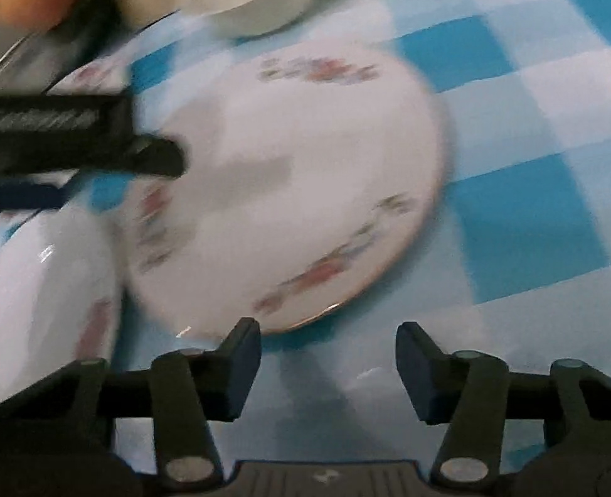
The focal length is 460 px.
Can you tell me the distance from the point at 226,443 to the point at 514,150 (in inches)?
6.74

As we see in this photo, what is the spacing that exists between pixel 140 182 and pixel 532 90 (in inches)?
8.35

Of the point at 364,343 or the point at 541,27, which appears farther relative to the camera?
the point at 541,27

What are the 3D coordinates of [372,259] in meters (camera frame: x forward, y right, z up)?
(0.174, 0.025, -0.004)

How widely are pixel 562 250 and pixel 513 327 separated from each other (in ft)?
0.12

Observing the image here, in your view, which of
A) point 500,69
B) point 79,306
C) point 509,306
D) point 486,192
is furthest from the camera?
point 79,306

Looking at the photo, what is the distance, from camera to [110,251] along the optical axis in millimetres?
233

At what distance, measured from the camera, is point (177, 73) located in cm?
32.6

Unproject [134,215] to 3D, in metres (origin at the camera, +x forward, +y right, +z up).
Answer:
(0.242, -0.092, 0.017)

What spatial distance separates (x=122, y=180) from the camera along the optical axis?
11.38 inches

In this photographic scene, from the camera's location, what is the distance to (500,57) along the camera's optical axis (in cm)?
21.2

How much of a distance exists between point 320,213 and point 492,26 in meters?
0.14

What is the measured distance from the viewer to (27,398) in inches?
2.85

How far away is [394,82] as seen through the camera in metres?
0.21

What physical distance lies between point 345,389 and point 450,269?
60 millimetres

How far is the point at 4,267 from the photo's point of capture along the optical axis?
0.28 m

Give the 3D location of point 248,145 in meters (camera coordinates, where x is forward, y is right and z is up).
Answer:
(0.242, -0.030, 0.054)

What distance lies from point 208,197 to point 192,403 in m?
0.17

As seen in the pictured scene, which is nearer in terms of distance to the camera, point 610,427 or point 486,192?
point 610,427

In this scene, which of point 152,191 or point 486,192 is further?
point 152,191

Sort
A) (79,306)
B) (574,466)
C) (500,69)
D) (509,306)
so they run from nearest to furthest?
(574,466), (509,306), (500,69), (79,306)

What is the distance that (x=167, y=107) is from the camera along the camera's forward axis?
30.7 centimetres

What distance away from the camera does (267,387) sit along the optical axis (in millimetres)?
182
